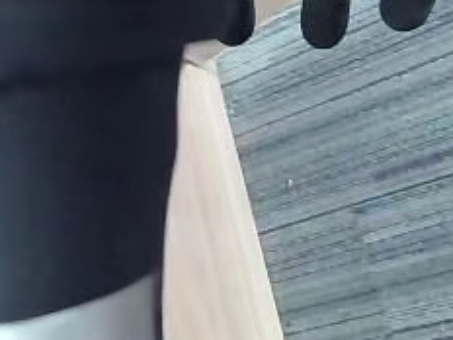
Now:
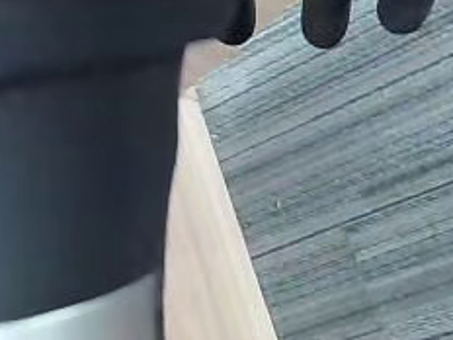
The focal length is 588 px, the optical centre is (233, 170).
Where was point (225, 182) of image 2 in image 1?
[239, 157]
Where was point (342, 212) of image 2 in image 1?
[353, 193]
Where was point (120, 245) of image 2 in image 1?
on the gripper
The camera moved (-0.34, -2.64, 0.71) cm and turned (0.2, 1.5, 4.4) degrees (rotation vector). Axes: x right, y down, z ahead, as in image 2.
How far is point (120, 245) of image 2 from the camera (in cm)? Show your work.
Match in image 1: it moves with the camera, so can't triangulate
Depth ≈ 6.1 cm
